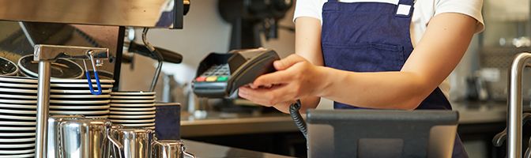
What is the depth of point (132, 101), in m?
1.449
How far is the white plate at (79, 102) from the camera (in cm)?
132.0
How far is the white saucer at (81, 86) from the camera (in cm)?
131.8
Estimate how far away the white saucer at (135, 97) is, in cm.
145.6
